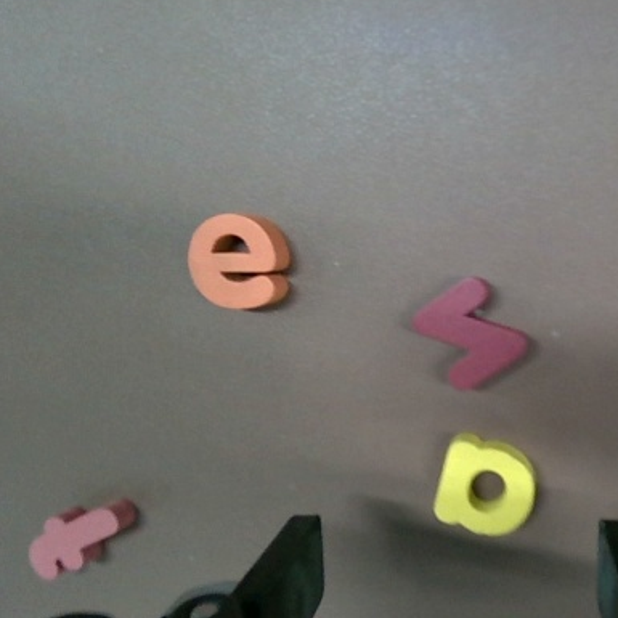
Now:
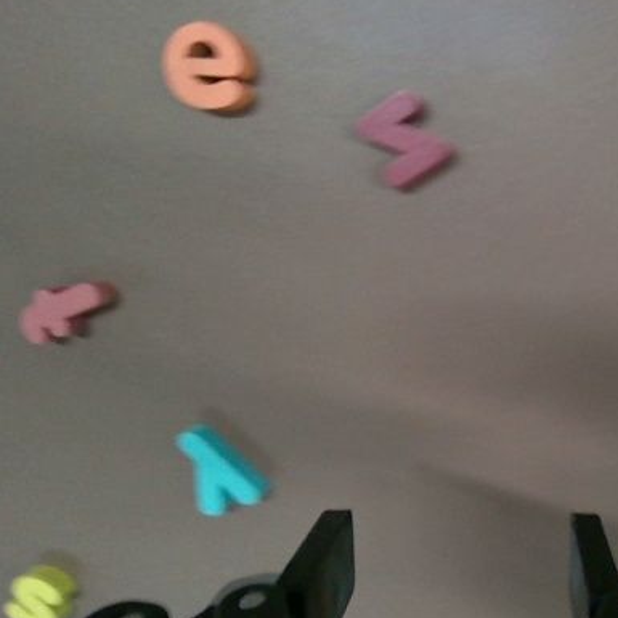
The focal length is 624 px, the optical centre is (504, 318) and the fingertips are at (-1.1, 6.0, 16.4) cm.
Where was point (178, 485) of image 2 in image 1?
out of view
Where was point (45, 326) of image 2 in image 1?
[59, 559]
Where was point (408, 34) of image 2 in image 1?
[471, 210]
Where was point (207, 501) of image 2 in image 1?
out of view
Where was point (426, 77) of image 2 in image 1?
[494, 258]
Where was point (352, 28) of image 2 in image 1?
[405, 207]
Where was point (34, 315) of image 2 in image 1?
[46, 547]
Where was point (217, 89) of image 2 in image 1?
[249, 285]
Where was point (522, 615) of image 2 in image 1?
out of view
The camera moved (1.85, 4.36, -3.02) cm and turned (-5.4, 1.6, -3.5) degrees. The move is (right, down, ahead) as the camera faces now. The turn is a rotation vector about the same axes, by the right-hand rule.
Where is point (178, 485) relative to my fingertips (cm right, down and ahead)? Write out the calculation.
In image 1: out of view, so can't triangulate
Estimated depth ≈ 23.5 cm
Right of the camera ≈ -12.4 cm
Down from the camera ≈ 6.4 cm
Offset = (right, down, depth) − fingertips = (-12.4, 6.4, 23.5) − (-1.1, 6.0, 16.4) = (-11.3, 0.4, 7.1) cm
Is that point where the fingertips would close? no
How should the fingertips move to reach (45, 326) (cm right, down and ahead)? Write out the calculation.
In image 1: (59, 559)
Lens distortion: small
With the camera's turn undone = (59, 559) rotated by (5.4, -1.6, 3.5) degrees = (34, 470)
Parallax in y = 470 − 326 = 144 px
Pixels from centre = 470 − 318 = 152 px
Depth = (focal length × move down − pixels from centre × move ahead) / parallax = (624 × 4.36 − 152 × (-3.02)) / 144 = (2720.64 − (-459.04)) / 144 = 3179.68 / 144 = 22.1 cm
Right of the camera ≈ -16.5 cm
Down from the camera ≈ 0.3 cm
Offset = (right, down, depth) − fingertips = (-16.5, 0.3, 22.1) − (-1.1, 6.0, 16.4) = (-15.4, -5.7, 5.7) cm
Is that point where the fingertips would close? no
